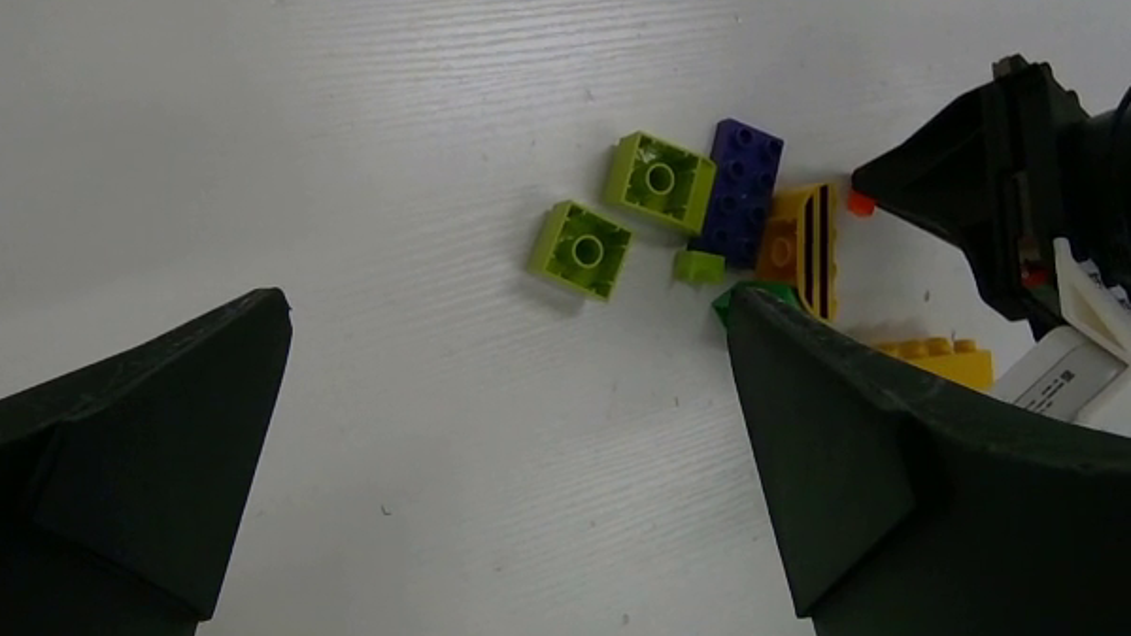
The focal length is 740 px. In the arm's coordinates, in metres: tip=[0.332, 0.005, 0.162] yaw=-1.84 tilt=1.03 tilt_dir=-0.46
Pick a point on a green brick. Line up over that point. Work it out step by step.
Green brick: pixel (578, 251)
Going straight down, the gripper lands at: (401, 304)
Offset right in the image ≈ 0.071 m
Offset up in the image ≈ 0.022 m
Image right, in the arm's axes = (cos(yaw), sin(yaw)) = (cos(-1.84), sin(-1.84)) = (-0.266, -0.964)
Image up, in the arm's axes = (-sin(yaw), cos(yaw)) = (0.964, -0.266)
Move = offset right × image right + offset up × image up = 0.071 × (-0.266, -0.964) + 0.022 × (0.964, -0.266) = (0.002, -0.074) m
Goal = tip + move = (0.332, 0.005) + (0.002, -0.074) = (0.334, -0.069) m
Distance to move = √(0.002² + (-0.074)²) = 0.074 m
Lined up before the move (within 0.02 m)? 0.074 ≥ 0.02, so no
